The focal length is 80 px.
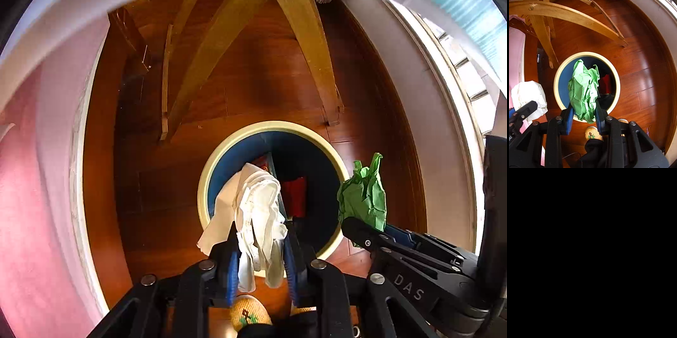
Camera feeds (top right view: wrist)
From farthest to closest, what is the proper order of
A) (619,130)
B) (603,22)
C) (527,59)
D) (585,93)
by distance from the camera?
(603,22) → (527,59) → (585,93) → (619,130)

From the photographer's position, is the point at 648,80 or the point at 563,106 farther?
the point at 648,80

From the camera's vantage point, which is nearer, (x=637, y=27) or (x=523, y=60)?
(x=523, y=60)

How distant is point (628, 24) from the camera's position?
0.426m

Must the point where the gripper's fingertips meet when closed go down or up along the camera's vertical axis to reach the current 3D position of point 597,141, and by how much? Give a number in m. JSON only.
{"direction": "down", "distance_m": 0.308}

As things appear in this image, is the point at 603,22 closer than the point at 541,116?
No

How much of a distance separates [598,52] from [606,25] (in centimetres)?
24.4

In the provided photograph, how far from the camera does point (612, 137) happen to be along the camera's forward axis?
0.179ft

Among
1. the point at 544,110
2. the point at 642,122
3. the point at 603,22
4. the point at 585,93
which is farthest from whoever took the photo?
the point at 603,22

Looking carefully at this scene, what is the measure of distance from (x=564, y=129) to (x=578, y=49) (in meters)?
0.539

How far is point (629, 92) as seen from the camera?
43.4 centimetres

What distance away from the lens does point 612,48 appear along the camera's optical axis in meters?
0.463

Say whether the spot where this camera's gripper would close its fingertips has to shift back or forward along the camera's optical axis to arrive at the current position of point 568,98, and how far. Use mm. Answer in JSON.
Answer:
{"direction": "forward", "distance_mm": 203}

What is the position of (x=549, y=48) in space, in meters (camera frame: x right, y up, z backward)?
(-0.177, 0.146, -0.269)

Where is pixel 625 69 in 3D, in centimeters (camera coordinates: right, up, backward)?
(19.6, 8.6, -44.2)

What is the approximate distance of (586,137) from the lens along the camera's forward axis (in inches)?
17.29

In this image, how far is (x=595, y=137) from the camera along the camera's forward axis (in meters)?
0.411

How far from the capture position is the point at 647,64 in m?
0.404

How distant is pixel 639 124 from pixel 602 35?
0.648 meters

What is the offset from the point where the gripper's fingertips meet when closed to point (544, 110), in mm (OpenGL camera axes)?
(-82, -21, -1)

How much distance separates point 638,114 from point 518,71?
28.43 inches

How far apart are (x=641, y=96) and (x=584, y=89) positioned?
0.446 meters

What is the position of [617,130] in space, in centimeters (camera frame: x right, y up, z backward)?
(2.3, -4.3, -6.2)

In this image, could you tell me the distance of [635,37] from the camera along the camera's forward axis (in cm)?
41.9

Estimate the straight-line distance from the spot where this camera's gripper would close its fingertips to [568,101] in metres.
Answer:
0.214

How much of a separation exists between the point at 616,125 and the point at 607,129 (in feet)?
0.035

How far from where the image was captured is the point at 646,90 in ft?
1.337
